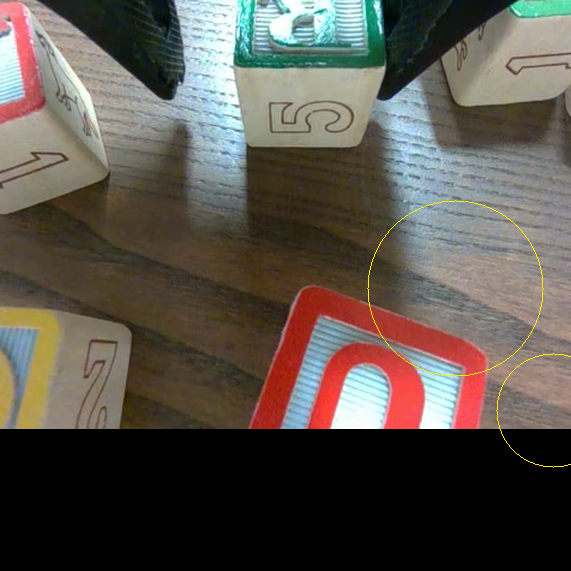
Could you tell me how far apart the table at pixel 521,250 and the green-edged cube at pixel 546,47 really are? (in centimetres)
approx. 4.7 cm

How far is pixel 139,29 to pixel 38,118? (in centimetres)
approx. 2.7 cm

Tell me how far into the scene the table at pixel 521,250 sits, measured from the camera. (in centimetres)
approx. 9.4 cm

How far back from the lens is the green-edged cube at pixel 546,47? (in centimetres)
approx. 8.8 cm

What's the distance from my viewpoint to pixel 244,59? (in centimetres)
approx. 7.4 cm

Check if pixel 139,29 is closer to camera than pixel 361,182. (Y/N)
Y

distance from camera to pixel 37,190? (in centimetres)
approx. 9.2 cm

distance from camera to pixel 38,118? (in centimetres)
approx. 7.3 cm

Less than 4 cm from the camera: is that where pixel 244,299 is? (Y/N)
N

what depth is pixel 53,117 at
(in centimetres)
approx. 7.5 cm

